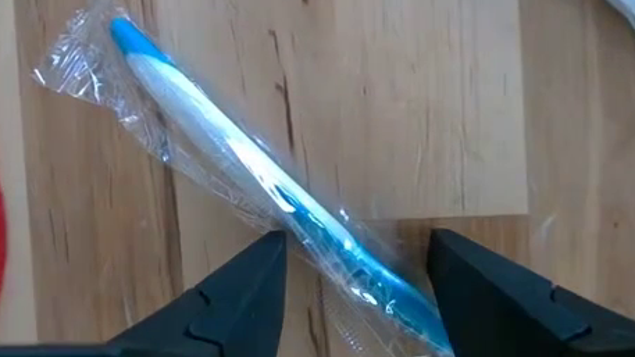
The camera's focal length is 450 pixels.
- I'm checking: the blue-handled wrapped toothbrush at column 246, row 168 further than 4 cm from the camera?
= Yes
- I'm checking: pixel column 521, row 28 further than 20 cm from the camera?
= No
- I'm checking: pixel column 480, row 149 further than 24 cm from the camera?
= No
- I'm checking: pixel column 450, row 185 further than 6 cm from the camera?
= Yes
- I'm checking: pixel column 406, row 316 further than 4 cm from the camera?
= Yes
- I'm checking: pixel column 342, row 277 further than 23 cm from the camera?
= No
